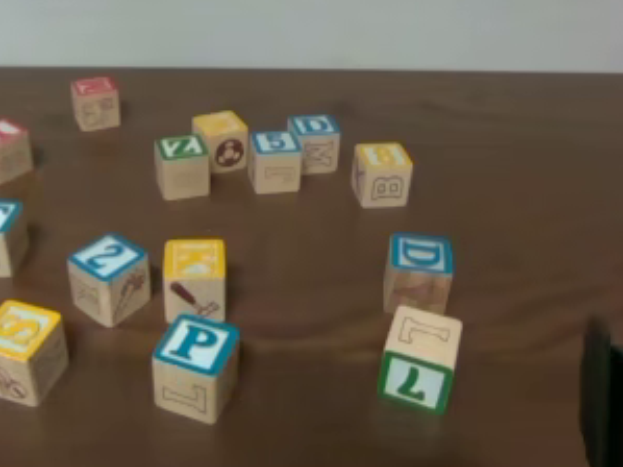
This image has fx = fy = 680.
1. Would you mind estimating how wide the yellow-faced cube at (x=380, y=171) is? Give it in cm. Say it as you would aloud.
four centimetres
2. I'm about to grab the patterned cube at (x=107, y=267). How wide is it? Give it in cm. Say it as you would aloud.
four centimetres
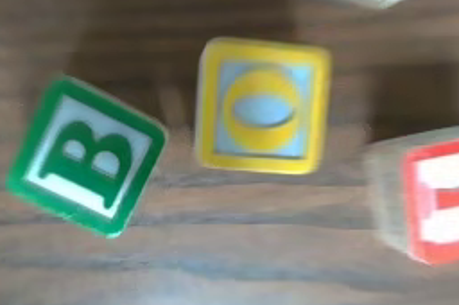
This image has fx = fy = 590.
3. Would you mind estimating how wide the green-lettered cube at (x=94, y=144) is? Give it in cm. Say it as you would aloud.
three centimetres
